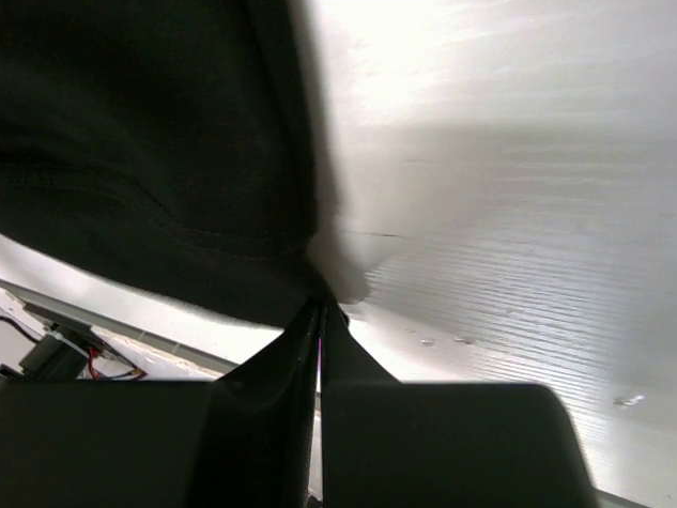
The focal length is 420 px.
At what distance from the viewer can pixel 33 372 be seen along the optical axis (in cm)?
48.0

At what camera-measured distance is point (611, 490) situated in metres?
0.188

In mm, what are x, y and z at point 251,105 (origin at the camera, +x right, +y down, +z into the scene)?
(-20, -34, 96)

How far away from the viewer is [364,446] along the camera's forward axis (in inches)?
1.19

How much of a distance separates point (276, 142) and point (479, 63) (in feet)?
0.167

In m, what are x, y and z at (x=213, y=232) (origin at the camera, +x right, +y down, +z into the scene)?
(-0.042, -0.007, 0.142)

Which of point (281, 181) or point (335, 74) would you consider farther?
point (281, 181)

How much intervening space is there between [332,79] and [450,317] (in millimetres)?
85

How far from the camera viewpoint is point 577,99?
0.233 feet

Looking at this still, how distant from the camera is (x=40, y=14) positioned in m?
0.101

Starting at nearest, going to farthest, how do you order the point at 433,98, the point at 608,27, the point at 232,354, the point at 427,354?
the point at 608,27 → the point at 433,98 → the point at 427,354 → the point at 232,354

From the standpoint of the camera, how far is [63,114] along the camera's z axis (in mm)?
132

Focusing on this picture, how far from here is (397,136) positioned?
3.67 inches

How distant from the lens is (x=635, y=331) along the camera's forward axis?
0.348 feet

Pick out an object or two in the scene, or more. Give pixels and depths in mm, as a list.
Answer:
- garment (147, 136): 119 mm

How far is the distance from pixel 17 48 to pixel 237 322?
0.158m

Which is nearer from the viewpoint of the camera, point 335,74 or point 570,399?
point 335,74
